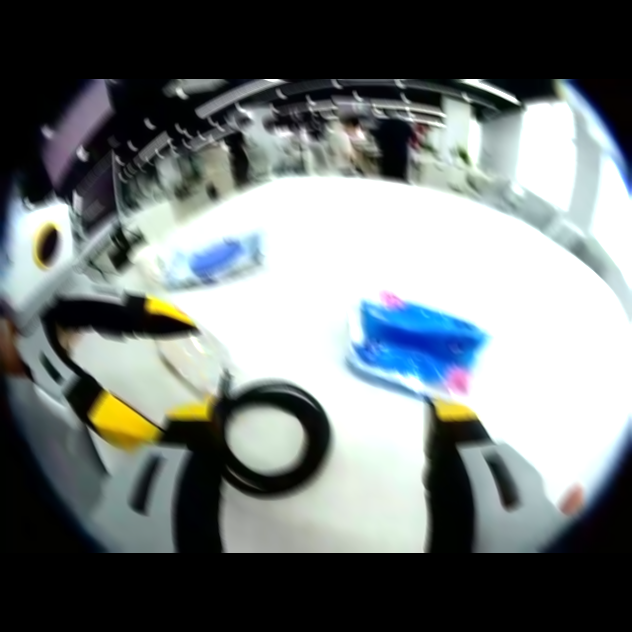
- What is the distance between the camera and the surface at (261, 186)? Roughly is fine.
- Roughly 80 centimetres.
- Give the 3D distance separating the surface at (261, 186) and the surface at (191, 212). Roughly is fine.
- ~372 centimetres
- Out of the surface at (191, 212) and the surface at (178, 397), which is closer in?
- Closer: the surface at (178, 397)
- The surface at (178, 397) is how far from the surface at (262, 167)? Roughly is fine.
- 311 centimetres
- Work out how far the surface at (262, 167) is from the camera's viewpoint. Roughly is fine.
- It's 235 centimetres away.
